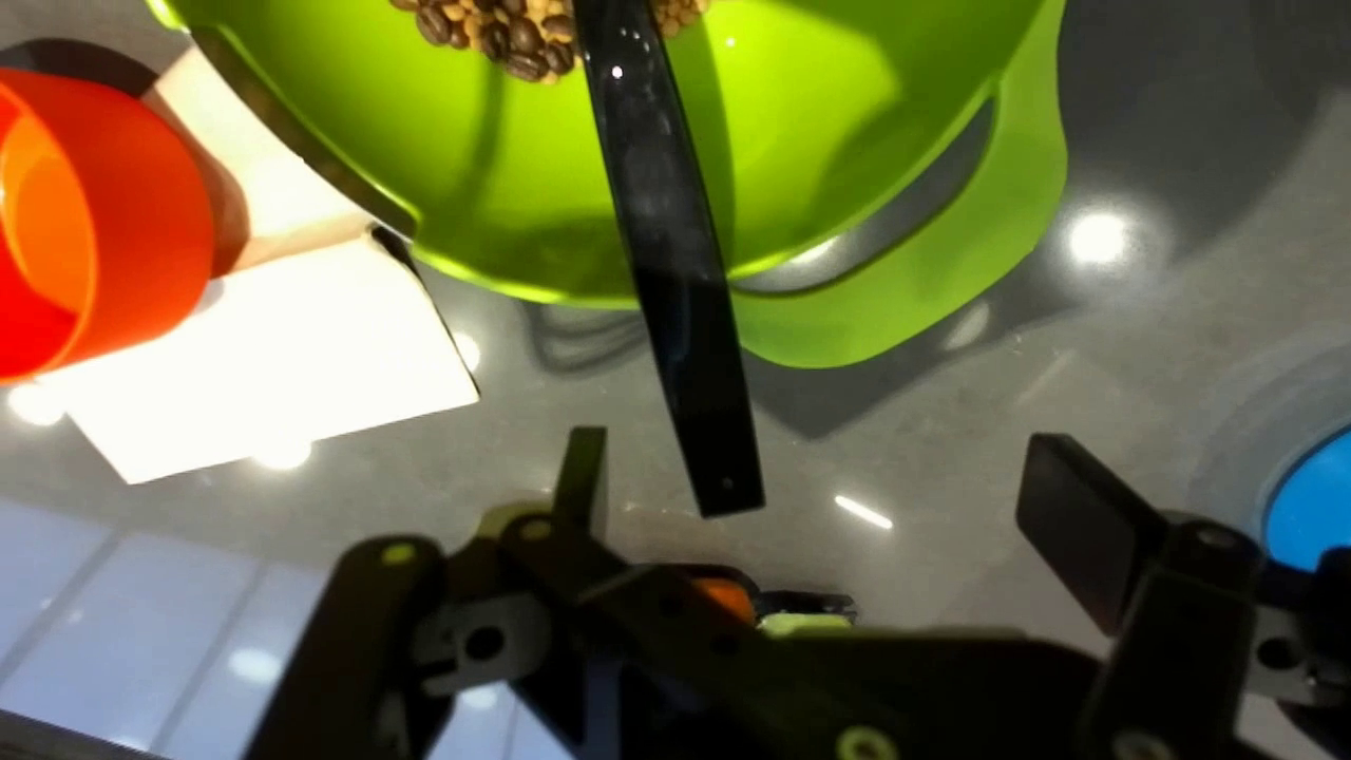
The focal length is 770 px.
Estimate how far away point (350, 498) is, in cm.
34.2
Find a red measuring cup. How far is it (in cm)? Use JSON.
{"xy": [157, 212], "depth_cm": 22.4}
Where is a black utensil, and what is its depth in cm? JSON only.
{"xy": [677, 285], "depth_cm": 17.8}
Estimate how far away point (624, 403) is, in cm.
31.3
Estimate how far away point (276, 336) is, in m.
0.287
